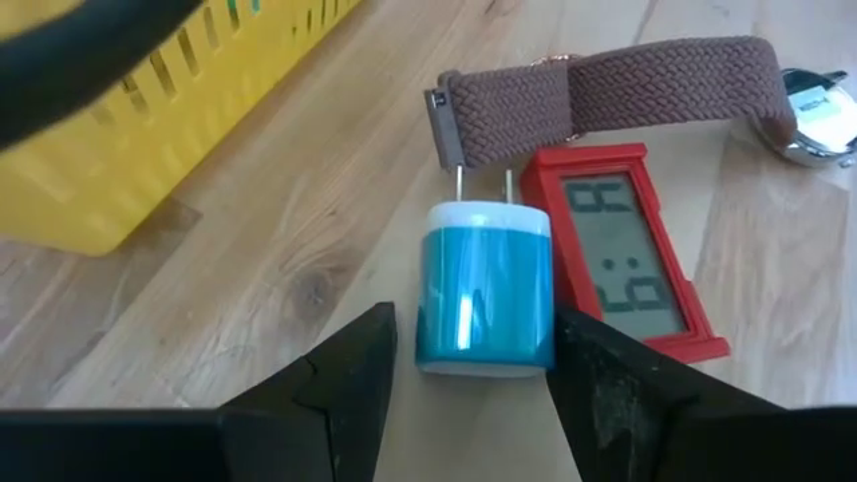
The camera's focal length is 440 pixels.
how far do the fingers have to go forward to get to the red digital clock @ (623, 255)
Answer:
Approx. 1.2 cm.
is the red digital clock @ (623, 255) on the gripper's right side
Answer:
Yes.
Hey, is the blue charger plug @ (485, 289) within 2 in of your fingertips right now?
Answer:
Yes.
